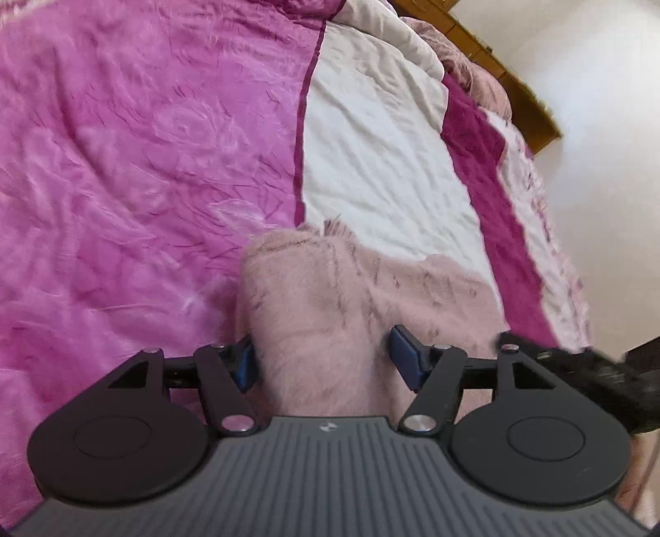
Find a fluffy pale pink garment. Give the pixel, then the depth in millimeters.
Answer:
(326,298), 145 millimeters

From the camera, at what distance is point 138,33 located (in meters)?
0.235

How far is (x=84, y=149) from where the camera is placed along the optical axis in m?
0.156

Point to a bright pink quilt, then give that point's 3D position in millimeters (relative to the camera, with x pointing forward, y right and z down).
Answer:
(136,157), at (178, -136, -71)

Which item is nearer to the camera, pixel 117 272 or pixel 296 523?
pixel 296 523

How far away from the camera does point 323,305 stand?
14.1cm

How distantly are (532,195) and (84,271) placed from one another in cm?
97.2

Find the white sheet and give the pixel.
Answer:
(371, 145)

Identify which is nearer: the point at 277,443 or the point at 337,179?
the point at 277,443

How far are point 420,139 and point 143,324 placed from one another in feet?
1.582

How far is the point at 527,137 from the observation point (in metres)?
1.804

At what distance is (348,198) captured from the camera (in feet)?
0.967

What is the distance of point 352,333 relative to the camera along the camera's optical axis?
14.0 cm

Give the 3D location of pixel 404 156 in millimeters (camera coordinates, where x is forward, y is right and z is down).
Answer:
(405, 104, -143)

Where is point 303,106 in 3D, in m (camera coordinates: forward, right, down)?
(0.335, -0.032, -0.181)

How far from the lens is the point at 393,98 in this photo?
0.476m

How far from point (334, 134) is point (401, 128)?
16.8cm

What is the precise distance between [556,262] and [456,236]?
1.539 ft

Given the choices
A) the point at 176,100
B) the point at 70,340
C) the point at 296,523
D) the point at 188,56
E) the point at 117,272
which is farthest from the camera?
the point at 188,56

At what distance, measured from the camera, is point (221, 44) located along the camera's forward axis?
315 millimetres
